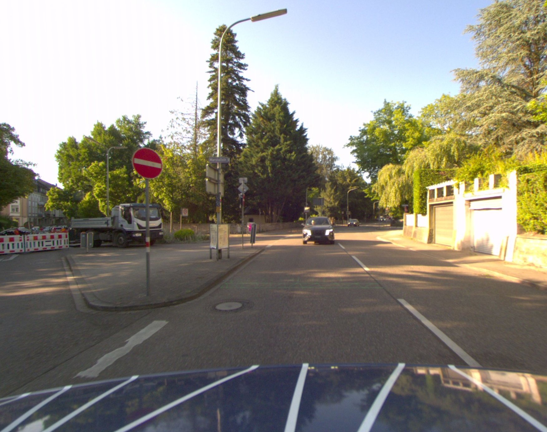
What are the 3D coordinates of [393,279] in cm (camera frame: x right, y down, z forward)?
(343, 179, 765)

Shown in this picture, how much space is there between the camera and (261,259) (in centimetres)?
1165

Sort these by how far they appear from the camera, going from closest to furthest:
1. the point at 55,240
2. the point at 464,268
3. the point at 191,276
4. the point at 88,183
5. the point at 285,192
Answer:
the point at 191,276, the point at 464,268, the point at 55,240, the point at 285,192, the point at 88,183

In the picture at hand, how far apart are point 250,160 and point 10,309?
3075cm

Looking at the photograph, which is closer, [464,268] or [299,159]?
[464,268]

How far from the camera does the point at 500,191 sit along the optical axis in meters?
9.97

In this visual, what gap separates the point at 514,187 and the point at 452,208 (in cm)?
490

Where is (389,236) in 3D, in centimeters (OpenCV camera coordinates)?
(1089, 187, 2524)

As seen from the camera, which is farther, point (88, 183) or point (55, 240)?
point (88, 183)

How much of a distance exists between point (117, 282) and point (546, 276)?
39.7 feet

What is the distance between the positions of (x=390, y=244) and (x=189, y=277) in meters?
13.9

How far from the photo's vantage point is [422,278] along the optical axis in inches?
303

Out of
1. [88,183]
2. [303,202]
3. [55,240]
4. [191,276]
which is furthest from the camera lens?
[88,183]

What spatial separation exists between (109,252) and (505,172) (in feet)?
65.2

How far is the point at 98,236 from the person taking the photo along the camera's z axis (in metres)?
20.4

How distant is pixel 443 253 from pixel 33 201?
105 metres

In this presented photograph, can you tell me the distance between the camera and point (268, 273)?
8.62 m

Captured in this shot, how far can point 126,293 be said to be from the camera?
22.2ft

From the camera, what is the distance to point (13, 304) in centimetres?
670

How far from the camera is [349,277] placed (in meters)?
7.94

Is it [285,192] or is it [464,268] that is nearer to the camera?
[464,268]

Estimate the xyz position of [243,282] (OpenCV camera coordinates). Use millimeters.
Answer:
(-734, 1751, 7520)

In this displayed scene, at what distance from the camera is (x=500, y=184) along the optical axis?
10.0 m
